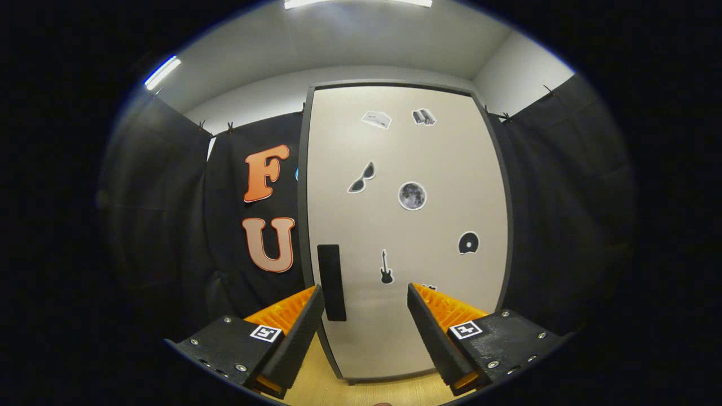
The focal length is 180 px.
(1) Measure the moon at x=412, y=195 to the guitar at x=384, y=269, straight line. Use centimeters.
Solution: Approximately 13.7 cm
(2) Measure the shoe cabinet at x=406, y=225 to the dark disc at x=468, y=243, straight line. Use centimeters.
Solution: Approximately 11.2 cm
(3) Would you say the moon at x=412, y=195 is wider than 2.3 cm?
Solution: Yes
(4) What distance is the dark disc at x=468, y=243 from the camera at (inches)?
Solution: Approximately 10.4 in
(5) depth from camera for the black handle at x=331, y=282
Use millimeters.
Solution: Approximately 274 mm
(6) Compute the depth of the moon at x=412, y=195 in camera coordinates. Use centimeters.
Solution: Approximately 27.8 cm
